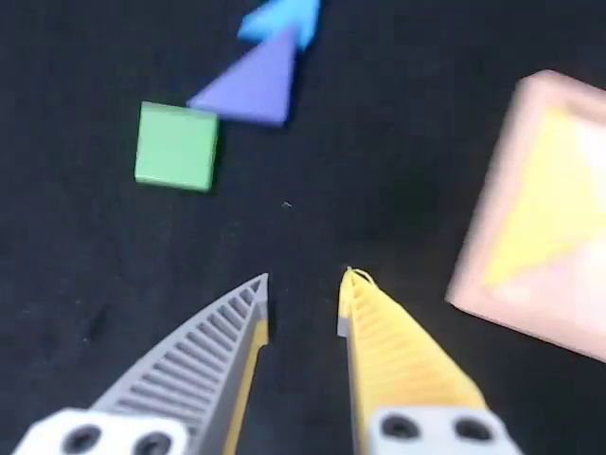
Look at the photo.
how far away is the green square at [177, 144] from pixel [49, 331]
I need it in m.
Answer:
0.110 m
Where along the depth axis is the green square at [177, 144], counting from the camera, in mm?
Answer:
196 mm
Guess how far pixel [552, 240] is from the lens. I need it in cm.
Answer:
20.5 cm
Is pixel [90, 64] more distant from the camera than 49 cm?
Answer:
no
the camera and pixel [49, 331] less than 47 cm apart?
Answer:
yes
